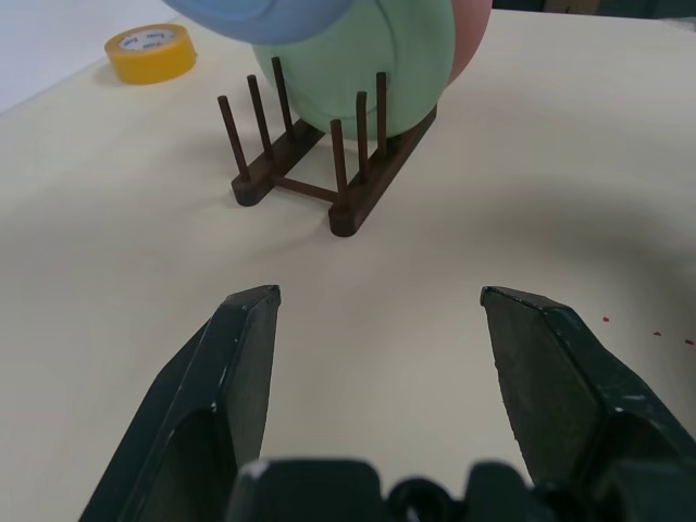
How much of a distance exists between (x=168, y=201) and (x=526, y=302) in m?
0.35

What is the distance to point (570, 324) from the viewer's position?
75mm

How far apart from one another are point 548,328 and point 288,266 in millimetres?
257

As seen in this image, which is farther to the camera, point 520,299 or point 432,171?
point 432,171

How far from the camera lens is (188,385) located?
0.211 feet

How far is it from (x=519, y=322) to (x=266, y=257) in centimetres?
26.0

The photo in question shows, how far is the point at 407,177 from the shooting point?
382 millimetres

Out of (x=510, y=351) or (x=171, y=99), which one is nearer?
(x=510, y=351)

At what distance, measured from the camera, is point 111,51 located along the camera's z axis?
1.740ft

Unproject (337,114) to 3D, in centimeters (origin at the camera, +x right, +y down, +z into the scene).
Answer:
(-0.9, -12.9, 36.8)

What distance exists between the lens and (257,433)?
0.08 metres

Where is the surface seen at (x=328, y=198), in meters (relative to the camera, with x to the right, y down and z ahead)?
(-0.016, -0.054, 0.354)

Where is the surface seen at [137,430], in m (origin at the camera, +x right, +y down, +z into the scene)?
(-0.030, 0.024, 0.060)

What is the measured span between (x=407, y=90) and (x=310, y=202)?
11.9cm

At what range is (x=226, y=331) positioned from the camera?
0.238 feet

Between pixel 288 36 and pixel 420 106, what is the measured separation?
0.460ft

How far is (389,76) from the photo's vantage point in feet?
1.07

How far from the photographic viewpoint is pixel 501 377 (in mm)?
96

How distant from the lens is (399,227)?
34.0 cm

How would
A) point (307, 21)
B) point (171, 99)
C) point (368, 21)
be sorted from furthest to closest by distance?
point (171, 99) > point (368, 21) > point (307, 21)

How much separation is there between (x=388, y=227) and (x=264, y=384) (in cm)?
26.6

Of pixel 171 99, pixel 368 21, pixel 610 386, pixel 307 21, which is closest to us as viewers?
pixel 610 386
